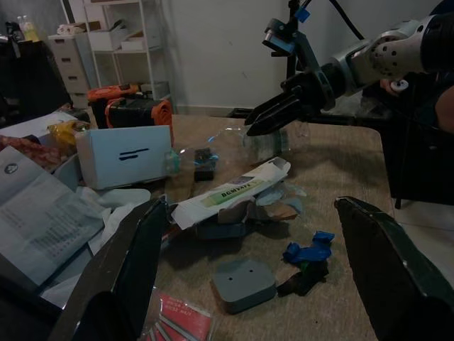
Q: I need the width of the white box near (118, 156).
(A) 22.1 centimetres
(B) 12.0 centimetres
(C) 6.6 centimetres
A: (C)
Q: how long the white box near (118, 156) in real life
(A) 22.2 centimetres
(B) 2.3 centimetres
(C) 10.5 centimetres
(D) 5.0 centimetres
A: (C)
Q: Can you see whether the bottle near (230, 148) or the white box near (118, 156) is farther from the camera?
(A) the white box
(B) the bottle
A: (B)
